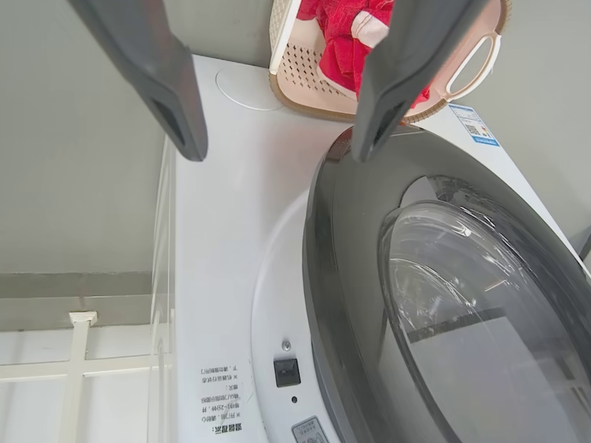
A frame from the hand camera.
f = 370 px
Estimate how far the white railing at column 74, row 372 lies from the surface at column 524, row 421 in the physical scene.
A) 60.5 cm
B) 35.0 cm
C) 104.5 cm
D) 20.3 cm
C

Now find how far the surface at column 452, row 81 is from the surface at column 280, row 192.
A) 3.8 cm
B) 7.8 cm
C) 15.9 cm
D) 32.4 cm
D

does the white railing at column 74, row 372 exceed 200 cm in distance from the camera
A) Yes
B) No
B

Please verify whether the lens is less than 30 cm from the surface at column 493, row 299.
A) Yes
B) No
B

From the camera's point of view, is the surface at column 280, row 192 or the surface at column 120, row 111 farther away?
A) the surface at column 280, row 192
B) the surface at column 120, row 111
B

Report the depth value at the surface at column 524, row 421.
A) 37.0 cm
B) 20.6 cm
A

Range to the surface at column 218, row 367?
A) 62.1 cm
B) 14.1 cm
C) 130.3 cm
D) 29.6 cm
D

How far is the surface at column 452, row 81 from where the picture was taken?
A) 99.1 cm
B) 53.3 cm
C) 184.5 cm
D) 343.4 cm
B

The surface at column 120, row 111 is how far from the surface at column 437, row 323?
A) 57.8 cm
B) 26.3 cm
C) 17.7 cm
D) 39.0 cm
A

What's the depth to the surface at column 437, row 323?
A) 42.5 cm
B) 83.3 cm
A

